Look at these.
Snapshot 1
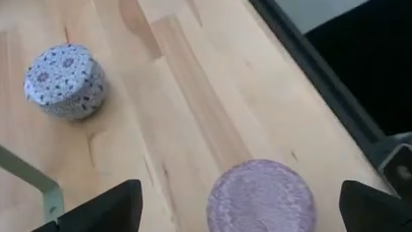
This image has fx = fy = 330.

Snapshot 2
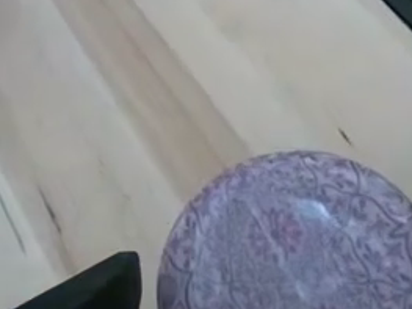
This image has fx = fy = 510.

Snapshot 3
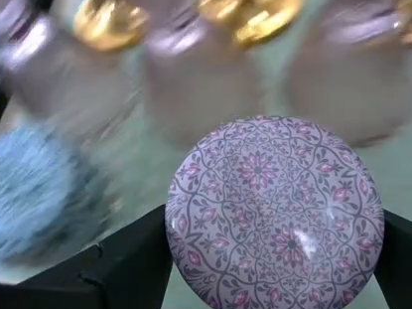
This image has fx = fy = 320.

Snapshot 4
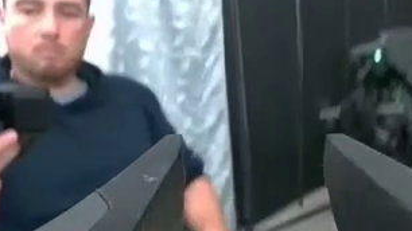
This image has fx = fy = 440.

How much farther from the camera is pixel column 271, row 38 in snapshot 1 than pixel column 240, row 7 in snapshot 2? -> 10.7cm
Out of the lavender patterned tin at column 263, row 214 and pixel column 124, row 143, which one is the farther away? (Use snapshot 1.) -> Pixel column 124, row 143
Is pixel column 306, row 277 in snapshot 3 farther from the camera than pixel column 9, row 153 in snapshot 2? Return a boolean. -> False
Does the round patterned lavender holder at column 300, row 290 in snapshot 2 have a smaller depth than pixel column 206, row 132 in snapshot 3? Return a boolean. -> True
